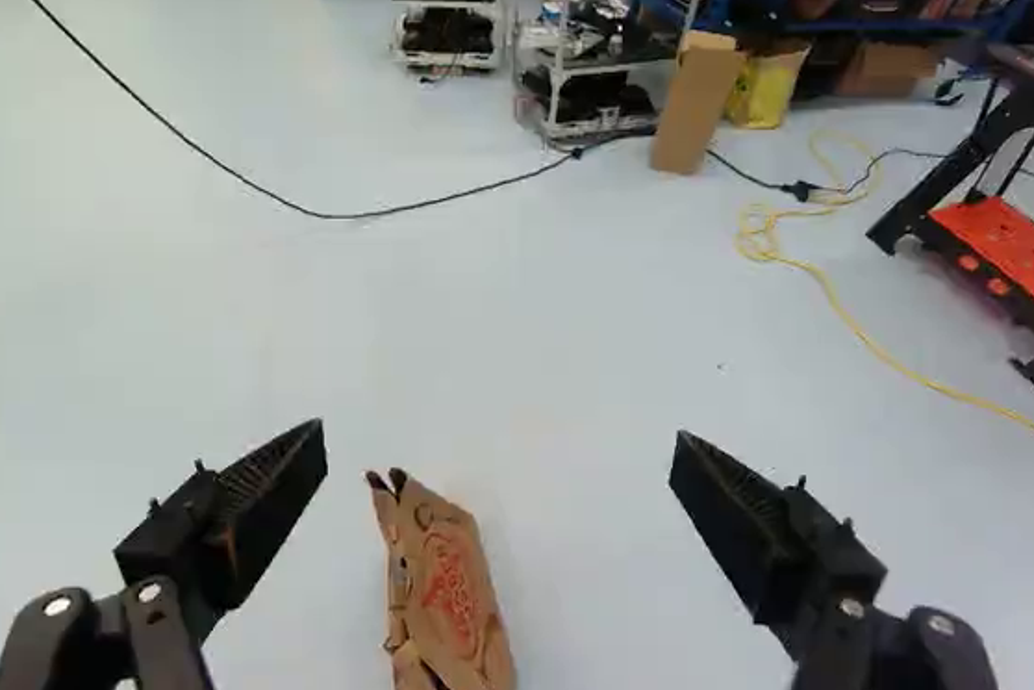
Suppose the tall cardboard box at [708, 58] gets nudged to the right in the picture; would it end up more centred?
Answer:
no
Was the camera aimed too far left to have the tall cardboard box at [708, 58] centred?
Answer:
yes
